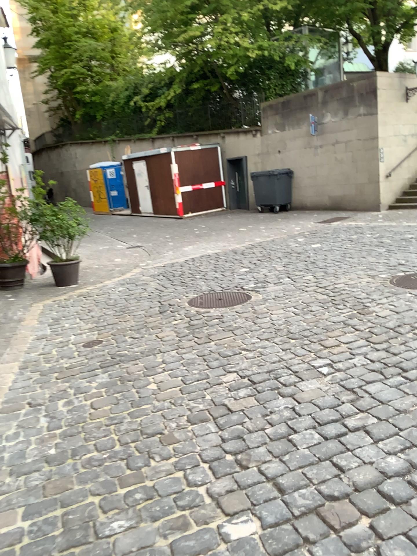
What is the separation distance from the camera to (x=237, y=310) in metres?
4.68

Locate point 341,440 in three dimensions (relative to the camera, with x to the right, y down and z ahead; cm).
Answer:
(67, 84, 235)

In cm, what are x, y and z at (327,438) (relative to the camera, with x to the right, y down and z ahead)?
(61, 84, 238)

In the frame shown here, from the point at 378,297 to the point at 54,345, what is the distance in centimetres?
312

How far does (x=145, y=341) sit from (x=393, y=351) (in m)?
2.03

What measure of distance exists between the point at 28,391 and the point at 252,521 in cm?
203

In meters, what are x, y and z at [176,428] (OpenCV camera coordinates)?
(-0.19, 0.87, 2.63)

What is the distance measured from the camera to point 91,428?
2.71 m

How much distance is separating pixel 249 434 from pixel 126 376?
1.23m

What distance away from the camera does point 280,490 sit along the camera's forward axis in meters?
2.04

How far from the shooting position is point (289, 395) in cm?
285

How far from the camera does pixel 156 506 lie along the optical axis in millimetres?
2041

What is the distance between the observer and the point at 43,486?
224cm

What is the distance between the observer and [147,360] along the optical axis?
3.63m

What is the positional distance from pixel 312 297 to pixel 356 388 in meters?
2.02

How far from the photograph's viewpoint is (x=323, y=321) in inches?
161

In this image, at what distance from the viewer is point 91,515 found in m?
2.02

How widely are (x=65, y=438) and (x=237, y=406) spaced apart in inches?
39.8
